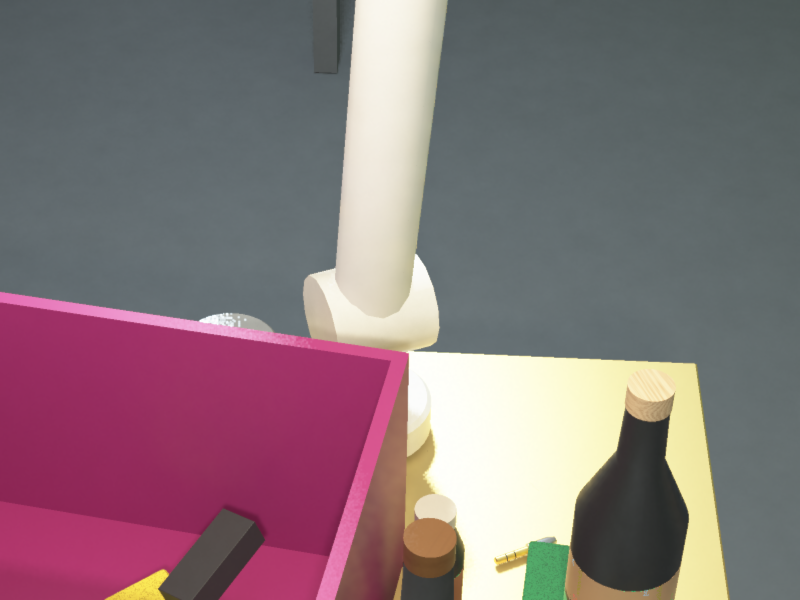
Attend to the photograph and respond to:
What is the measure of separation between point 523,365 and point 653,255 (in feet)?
4.227

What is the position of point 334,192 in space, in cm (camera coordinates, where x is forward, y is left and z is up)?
(285.3, 11.3, 18.6)

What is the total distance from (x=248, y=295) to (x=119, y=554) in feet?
4.419

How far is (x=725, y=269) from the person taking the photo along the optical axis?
2.706 m

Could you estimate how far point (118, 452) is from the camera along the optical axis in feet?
4.193

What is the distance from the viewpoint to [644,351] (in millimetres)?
2545

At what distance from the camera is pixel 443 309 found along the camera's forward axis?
8.579ft

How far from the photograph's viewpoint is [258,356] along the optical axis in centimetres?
118.3

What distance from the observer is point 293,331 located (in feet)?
8.423

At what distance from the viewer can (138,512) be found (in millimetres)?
1318

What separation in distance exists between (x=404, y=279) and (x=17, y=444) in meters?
0.331

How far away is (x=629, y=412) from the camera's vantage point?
1.029m

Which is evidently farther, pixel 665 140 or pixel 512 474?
pixel 665 140

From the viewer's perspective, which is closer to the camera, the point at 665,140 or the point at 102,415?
the point at 102,415

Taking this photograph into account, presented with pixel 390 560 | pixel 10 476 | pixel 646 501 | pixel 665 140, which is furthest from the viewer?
pixel 665 140

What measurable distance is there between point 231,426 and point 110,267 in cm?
149.6

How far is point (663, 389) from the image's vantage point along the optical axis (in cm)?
102.2

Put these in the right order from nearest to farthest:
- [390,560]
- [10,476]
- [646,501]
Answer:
[646,501] < [390,560] < [10,476]

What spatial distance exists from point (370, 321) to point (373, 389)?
129 mm

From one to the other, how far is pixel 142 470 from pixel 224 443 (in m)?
0.082

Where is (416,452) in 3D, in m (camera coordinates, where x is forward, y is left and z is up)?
(1.400, -0.014, -0.130)

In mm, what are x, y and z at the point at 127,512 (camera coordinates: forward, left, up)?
(1321, 219, -170)
